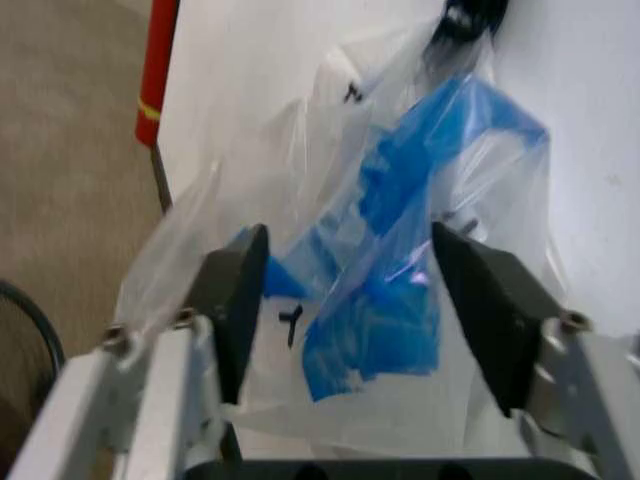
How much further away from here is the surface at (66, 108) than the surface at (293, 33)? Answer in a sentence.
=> The camera's distance to the surface at (66, 108) is greater than its distance to the surface at (293, 33) by 0.507 metres.
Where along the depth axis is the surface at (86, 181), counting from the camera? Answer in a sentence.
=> The camera is separated from the surface at (86, 181) by 0.807 metres.
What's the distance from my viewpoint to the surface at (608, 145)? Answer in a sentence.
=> The surface at (608, 145) lies at roughly 0.188 metres from the camera.
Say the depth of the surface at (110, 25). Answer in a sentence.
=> Along the camera's viewing axis, the surface at (110, 25) is 1.442 metres out.
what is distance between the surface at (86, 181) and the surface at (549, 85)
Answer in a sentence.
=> Measured in 3D, the distance from the surface at (86, 181) to the surface at (549, 85) is 0.943 metres.
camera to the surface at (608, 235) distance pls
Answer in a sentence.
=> From the viewpoint of this photo, the surface at (608, 235) is 0.187 metres away.
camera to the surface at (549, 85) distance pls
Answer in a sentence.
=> The distance between the lens and the surface at (549, 85) is 0.211 metres.
